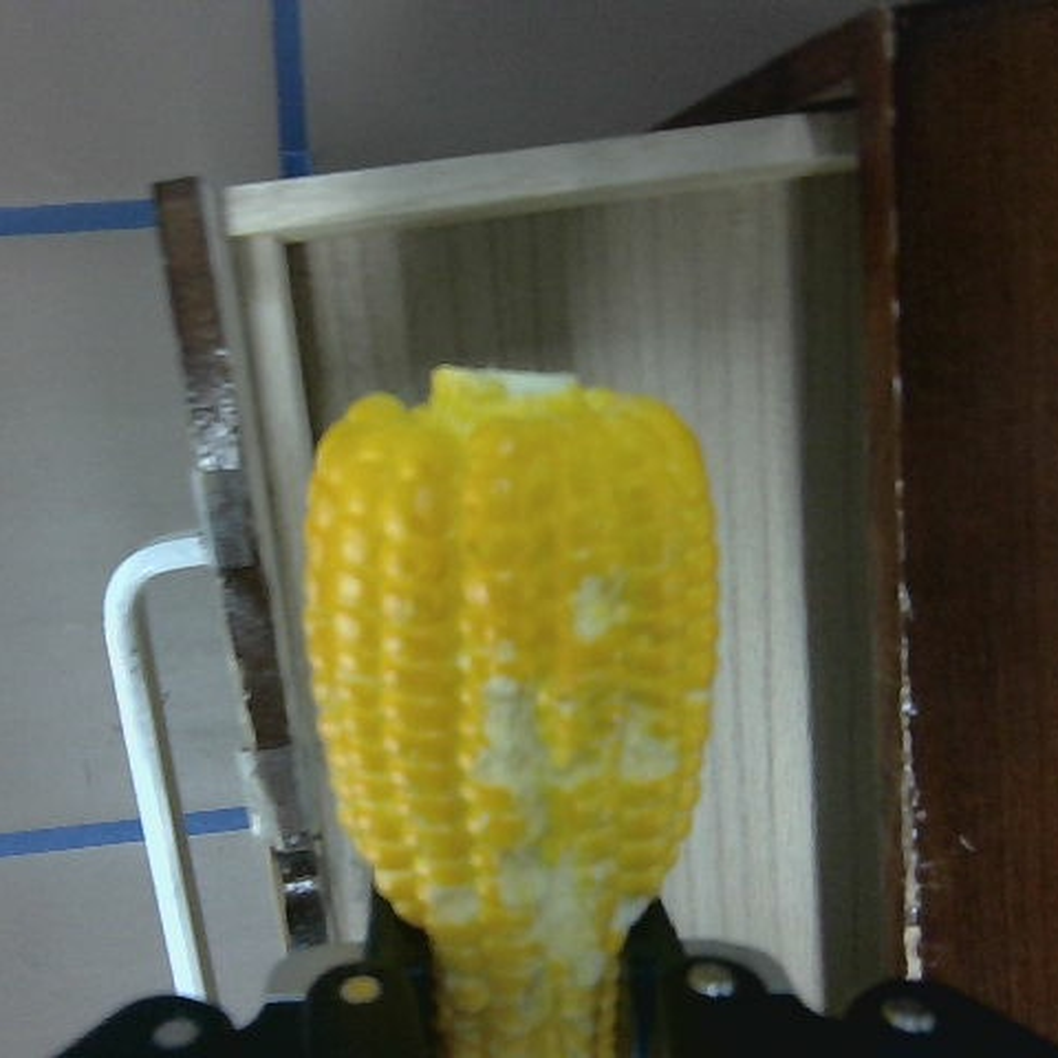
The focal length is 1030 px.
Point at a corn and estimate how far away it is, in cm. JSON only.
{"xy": [514, 552], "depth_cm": 10.8}
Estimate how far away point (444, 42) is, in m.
0.382
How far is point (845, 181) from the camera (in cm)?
22.3
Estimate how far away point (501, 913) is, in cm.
12.0
